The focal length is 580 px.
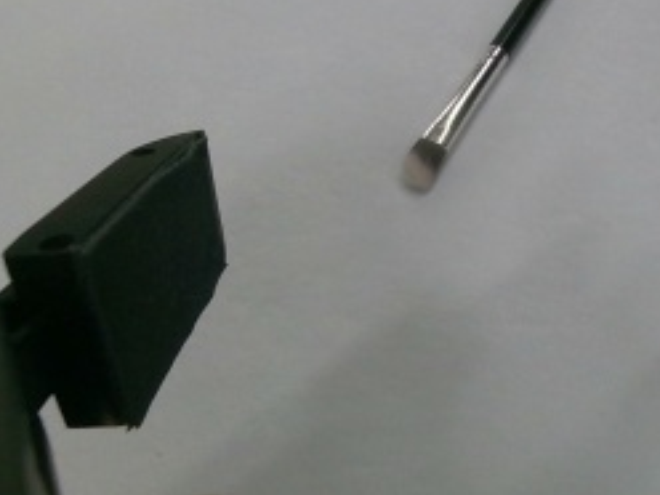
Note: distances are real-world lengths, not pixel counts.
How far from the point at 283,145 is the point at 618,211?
0.099 m

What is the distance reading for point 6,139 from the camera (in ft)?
0.648

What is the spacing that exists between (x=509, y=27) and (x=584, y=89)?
3.4 centimetres

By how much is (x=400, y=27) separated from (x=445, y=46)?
0.018 metres

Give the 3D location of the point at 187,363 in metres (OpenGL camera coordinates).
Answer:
(-0.034, -0.028, -0.150)

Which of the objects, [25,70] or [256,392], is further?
[25,70]

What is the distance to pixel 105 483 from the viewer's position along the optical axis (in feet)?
0.460

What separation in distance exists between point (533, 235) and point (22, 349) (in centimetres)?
11.8

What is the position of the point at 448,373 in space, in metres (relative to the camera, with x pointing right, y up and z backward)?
(0.028, -0.030, -0.136)

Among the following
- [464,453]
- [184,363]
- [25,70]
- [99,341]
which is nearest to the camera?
[99,341]

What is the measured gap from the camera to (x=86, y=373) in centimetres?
7.7

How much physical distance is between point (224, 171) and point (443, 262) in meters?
0.071

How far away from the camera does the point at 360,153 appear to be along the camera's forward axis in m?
0.170

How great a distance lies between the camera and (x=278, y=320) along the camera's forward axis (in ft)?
0.494

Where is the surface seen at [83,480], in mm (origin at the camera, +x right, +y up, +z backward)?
(-54, -52, -141)

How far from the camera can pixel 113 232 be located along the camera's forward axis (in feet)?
0.249

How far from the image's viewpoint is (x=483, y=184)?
0.158 m

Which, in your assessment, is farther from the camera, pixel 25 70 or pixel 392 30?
pixel 25 70

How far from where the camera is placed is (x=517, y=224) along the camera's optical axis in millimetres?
150

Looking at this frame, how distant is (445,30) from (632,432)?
0.135m

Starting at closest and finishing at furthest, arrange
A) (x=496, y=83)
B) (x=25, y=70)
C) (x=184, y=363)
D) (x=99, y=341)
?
(x=99, y=341), (x=184, y=363), (x=496, y=83), (x=25, y=70)

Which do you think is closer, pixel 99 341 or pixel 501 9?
pixel 99 341

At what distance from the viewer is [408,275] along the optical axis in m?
0.150
